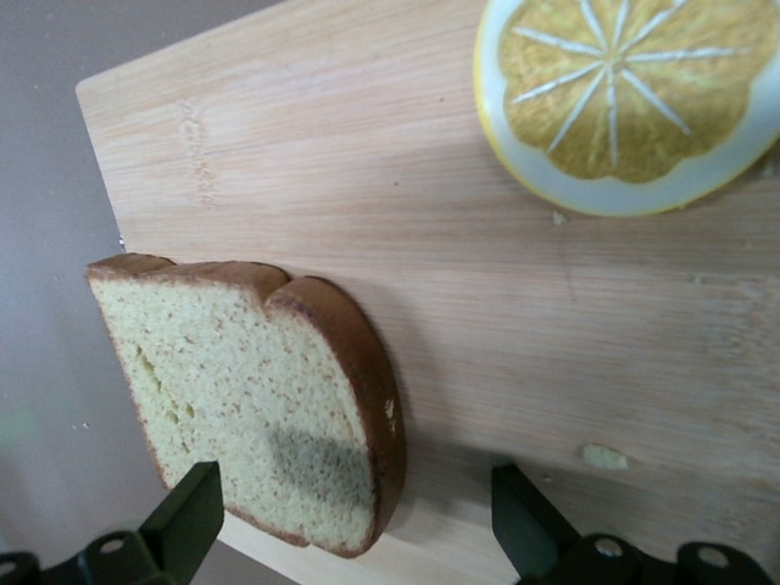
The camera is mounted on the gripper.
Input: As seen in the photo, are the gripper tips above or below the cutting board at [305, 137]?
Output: Below
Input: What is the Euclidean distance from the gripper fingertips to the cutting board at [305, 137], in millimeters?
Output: Roughly 110 millimeters
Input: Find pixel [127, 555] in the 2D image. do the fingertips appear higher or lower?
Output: Higher
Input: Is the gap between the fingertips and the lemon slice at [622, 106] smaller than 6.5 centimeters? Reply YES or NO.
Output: NO
